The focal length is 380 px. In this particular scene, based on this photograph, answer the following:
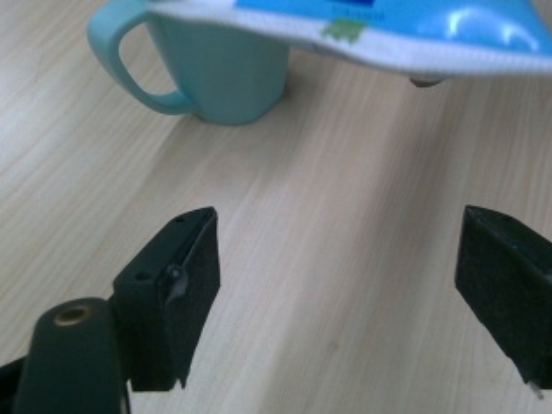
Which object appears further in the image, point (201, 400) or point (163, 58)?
point (163, 58)

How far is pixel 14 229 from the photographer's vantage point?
0.225 metres

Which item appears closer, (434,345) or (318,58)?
(434,345)

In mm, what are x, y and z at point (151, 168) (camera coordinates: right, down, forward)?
(-77, -24, 241)

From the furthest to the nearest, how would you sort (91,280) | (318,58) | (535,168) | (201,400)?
(318,58), (535,168), (91,280), (201,400)

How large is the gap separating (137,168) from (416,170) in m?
0.176

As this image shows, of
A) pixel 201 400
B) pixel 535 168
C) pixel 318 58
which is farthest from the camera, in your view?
pixel 318 58

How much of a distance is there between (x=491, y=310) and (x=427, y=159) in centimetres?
17.3

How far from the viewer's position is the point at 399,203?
0.228 meters

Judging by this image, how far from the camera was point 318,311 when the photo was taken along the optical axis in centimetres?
20.1

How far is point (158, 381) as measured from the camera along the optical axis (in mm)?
74

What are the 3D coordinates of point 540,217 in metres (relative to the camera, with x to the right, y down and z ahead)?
(0.163, 0.006, 0.221)

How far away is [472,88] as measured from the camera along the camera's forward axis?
268 millimetres

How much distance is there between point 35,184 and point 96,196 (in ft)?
0.128

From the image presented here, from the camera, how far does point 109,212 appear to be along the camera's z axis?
0.228 m

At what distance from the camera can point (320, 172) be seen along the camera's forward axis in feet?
0.782

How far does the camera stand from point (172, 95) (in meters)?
0.229

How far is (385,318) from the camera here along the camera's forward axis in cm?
19.8

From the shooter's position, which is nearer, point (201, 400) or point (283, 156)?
point (201, 400)

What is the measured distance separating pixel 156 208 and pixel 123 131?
63 millimetres

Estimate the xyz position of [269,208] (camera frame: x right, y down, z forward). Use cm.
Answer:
(-0.3, 0.1, 22.7)

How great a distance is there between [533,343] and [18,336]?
0.226 metres

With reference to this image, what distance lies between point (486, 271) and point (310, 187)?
0.500 feet
